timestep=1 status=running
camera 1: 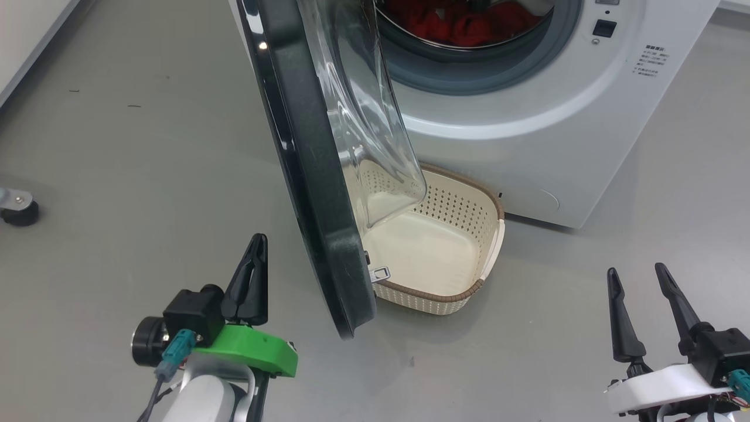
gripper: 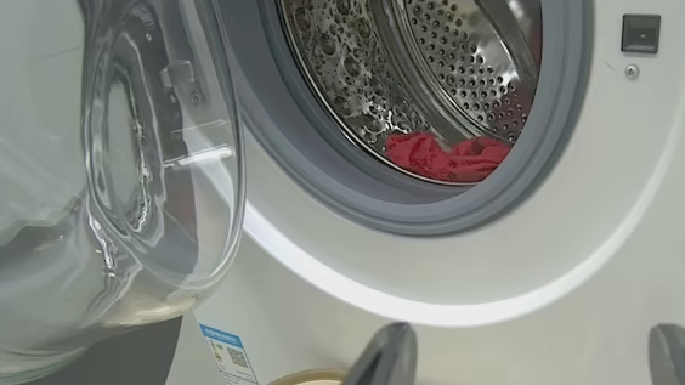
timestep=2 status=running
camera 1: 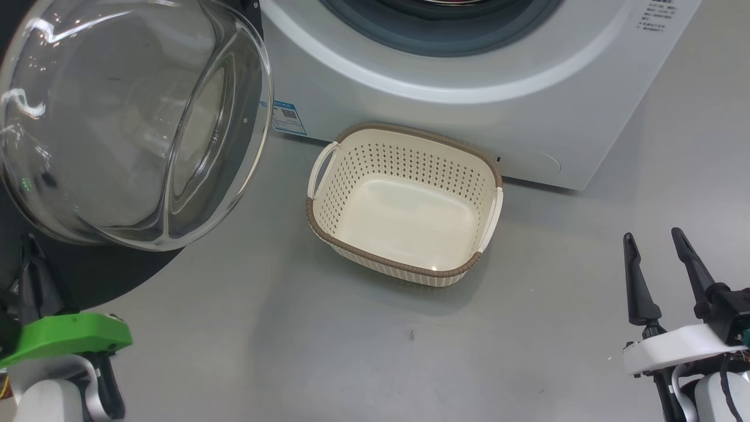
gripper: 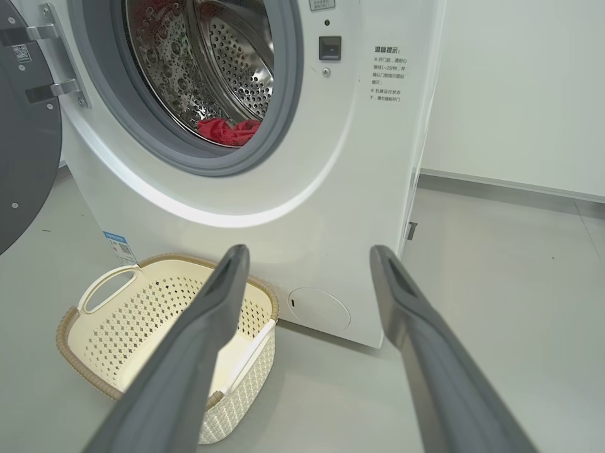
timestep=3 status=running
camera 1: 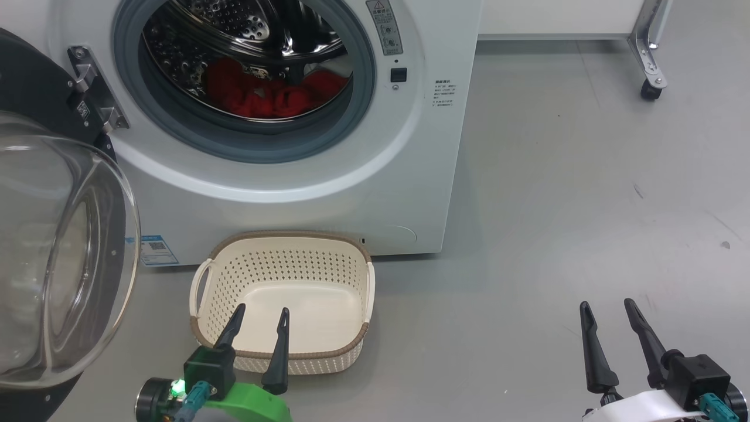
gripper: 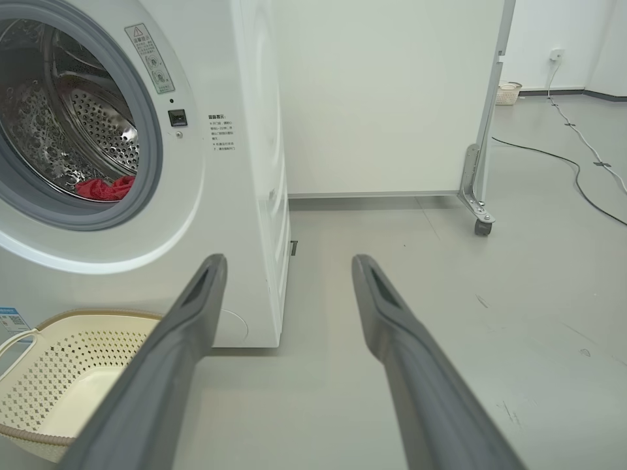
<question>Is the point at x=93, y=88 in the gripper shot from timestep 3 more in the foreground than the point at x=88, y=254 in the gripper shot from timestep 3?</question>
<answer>nope</answer>
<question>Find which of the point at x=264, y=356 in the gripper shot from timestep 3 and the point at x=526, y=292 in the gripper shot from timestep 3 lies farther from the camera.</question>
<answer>the point at x=526, y=292 in the gripper shot from timestep 3</answer>
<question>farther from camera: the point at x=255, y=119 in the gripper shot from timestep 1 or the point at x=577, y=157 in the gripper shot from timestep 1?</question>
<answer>the point at x=255, y=119 in the gripper shot from timestep 1</answer>
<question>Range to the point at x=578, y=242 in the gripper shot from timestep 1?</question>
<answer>39 cm</answer>
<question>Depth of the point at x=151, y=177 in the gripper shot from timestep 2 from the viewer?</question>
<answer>48 cm</answer>
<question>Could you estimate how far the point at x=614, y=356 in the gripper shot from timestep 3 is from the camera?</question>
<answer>60 cm</answer>
